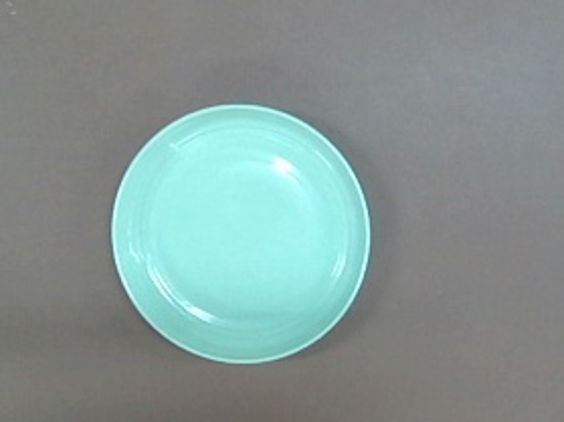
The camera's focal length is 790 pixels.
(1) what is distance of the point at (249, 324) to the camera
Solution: around 0.623 m
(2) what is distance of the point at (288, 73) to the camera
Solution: around 0.621 m
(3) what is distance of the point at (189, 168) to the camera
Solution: around 0.625 m
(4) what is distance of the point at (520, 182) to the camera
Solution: around 0.604 m
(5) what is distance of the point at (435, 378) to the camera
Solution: around 0.617 m
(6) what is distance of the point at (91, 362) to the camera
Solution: around 0.647 m
